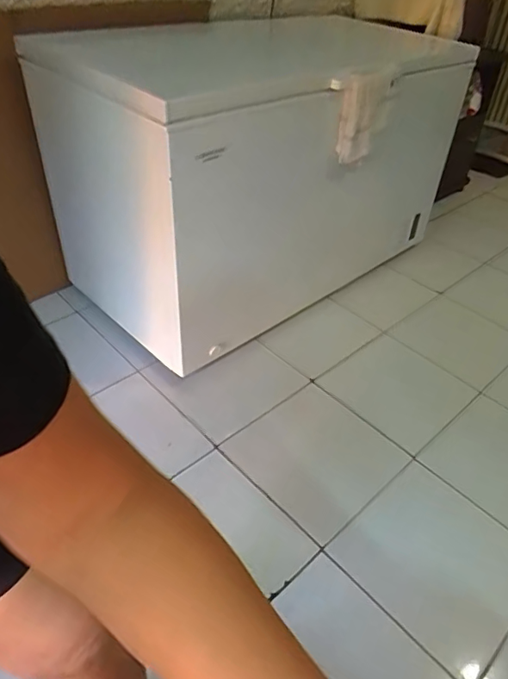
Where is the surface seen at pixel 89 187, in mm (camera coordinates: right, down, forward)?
(-450, -415, 1374)

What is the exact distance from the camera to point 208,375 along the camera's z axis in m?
1.518

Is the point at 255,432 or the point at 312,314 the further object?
the point at 312,314

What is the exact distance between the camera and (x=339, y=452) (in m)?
1.370

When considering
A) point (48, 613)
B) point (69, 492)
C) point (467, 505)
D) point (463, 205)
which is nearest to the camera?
point (69, 492)

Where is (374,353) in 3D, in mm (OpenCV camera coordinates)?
(420, 49, 1707)

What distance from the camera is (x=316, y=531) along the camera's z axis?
119.4cm

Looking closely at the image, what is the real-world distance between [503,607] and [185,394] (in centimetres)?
93.8

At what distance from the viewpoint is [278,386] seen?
1.523 meters

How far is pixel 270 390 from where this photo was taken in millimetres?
1508

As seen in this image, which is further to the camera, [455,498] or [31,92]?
[31,92]

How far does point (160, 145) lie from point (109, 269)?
1.625 ft

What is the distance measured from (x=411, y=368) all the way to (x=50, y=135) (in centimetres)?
130.8

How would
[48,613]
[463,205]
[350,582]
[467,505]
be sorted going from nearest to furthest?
[48,613] < [350,582] < [467,505] < [463,205]

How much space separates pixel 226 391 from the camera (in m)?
1.477

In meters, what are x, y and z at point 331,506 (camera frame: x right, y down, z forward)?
(0.194, 0.418, 1.241)

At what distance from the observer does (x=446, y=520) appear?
1218 millimetres

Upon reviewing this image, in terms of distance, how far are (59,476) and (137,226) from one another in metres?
1.092

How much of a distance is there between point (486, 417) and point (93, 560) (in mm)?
1477

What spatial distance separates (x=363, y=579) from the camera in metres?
1.111

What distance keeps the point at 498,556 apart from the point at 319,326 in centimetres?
88.8

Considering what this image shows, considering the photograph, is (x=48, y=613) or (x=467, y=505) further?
(x=467, y=505)

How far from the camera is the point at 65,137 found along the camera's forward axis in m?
1.363
